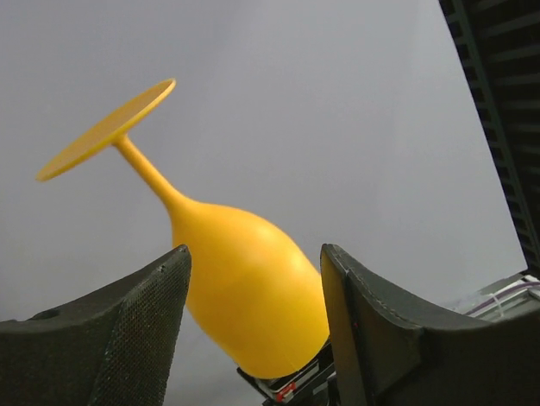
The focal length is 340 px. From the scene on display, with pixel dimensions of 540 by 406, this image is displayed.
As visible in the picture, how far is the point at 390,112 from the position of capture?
1.846ft

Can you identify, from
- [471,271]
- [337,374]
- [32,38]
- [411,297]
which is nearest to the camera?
[411,297]

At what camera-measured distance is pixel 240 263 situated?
17.8 centimetres

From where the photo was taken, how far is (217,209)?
0.188 m

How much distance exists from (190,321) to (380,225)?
0.410m

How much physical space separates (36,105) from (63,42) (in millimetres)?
108

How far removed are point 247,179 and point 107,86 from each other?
26.5 centimetres

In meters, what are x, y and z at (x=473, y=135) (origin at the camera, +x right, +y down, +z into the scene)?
(0.352, -0.117, 0.580)

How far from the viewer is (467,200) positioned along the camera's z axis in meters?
0.614

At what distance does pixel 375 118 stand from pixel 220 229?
18.15 inches

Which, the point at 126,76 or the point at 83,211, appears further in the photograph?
the point at 83,211

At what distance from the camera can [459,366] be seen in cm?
4.6

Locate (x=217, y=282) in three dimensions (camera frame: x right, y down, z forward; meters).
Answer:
(-0.028, 0.042, 0.178)

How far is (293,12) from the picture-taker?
1.695 feet

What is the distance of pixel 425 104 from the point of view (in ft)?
1.844

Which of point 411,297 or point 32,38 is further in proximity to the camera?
point 32,38

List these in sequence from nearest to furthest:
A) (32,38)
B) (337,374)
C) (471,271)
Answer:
(337,374), (32,38), (471,271)

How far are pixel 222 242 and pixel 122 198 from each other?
465mm

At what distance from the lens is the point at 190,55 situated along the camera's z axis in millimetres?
528

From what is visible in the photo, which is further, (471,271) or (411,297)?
(471,271)

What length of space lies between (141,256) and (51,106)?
0.286m

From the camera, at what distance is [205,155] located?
0.569m

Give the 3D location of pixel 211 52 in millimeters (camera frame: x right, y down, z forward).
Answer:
(-91, -234, 528)
